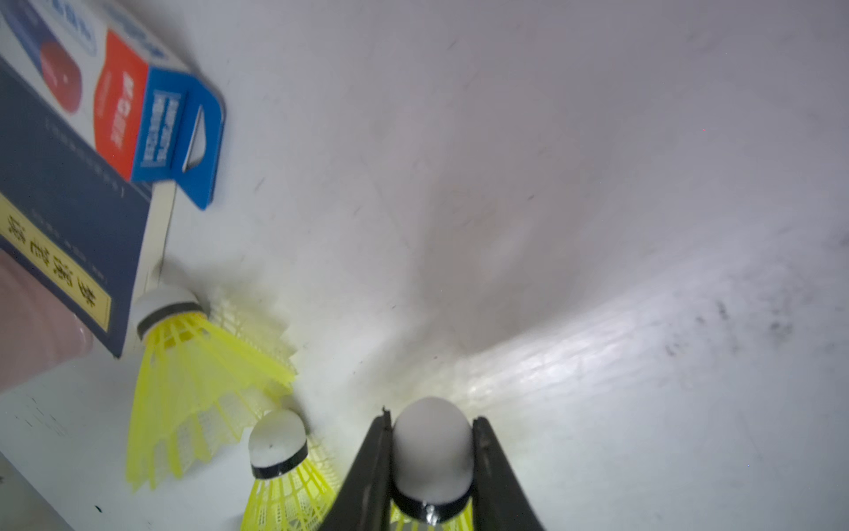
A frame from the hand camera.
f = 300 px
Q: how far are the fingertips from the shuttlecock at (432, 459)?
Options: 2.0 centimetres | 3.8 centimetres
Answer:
2.0 centimetres
